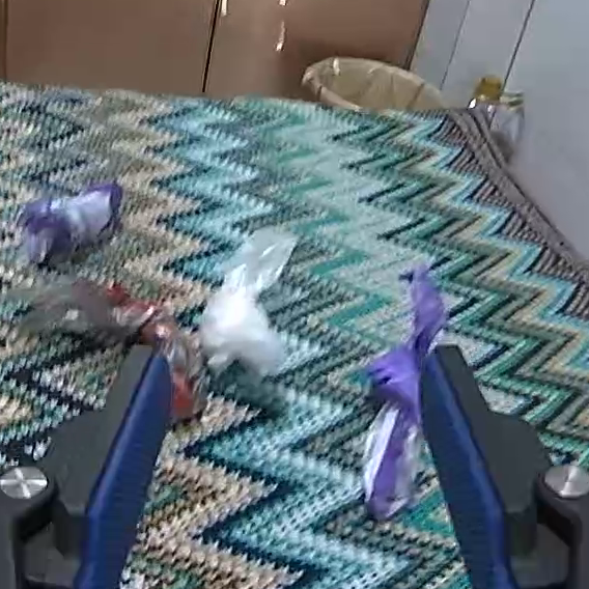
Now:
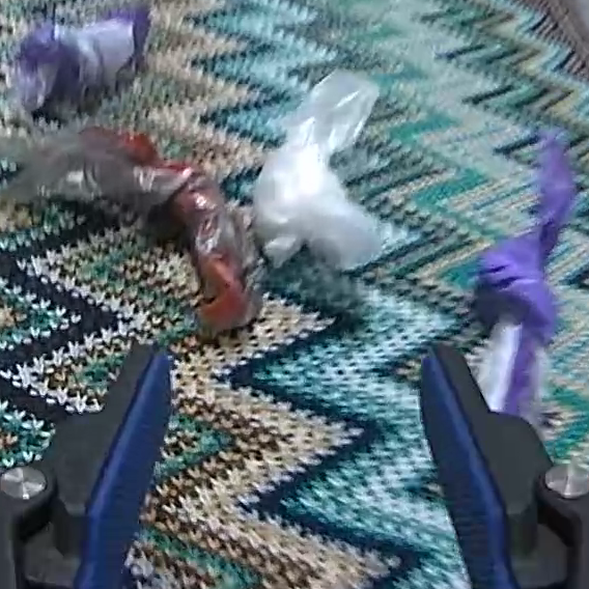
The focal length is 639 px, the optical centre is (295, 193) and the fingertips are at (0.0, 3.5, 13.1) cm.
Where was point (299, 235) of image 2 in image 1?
[231, 354]
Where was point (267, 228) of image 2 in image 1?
[208, 349]
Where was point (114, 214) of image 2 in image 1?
[100, 340]
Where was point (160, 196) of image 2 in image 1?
[131, 328]
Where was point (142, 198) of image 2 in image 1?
[119, 330]
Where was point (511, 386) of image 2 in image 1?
[387, 454]
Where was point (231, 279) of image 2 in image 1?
[182, 384]
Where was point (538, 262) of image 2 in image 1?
[411, 364]
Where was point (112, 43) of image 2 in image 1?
[94, 211]
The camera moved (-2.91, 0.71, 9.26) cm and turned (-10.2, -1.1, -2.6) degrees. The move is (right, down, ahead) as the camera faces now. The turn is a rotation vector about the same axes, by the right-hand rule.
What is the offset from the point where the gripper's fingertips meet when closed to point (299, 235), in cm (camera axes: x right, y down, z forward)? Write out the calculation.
Same point in image 1: (231, 354)
Lens distortion: small
Without the rotation = (231, 354) rotated by (10.2, 1.1, 2.6) degrees = (241, 234)
Parallax in x = 241 - 299 = -58 px
Pixels from centre = 241 - 295 = -54 px
Depth = (focal length · move right - pixels from centre · move ahead) / parallax = (639 · (-2.91) - (-54) · 9.26) / (-58) = (-1859.49 - (-500.04)) / (-58) = -1359.45 / (-58) = 23.4 cm
Right of the camera = (x - centre x) · depth / focal length = (299 - 295) · 23.4 / 639 = 0.1 cm
Down from the camera = (y - centre y) · depth / focal length = (235 - 193) · 23.4 / 639 = 1.5 cm
Offset = (right, down, depth) - fingertips = (0.1, 1.5, 23.4) - (0.0, 3.5, 13.1) = (0.1, -2.0, 10.3) cm
Between the fingers? no
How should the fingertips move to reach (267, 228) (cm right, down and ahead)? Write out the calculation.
Same point in image 1: (208, 349)
Lens distortion: small
Without the rotation = (208, 349) rotated by (10.2, 1.1, 2.6) degrees = (218, 228)
Parallax in x = 218 - 267 = -49 px
Pixels from centre = 218 - 295 = -77 px
Depth = (focal length · move right - pixels from centre · move ahead) / parallax = (639 · (-2.91) - (-77) · 9.26) / (-49) = (-1859.49 - (-713.02)) / (-49) = -1146.47 / (-49) = 23.4 cm
Right of the camera = (x - centre x) · depth / focal length = (267 - 295) · 23.4 / 639 = -1.0 cm
Down from the camera = (y - centre y) · depth / focal length = (228 - 193) · 23.4 / 639 = 1.3 cm
Offset = (right, down, depth) - fingertips = (-1.0, 1.3, 23.4) - (0.0, 3.5, 13.1) = (-1.0, -2.2, 10.3) cm
Between the fingers? no
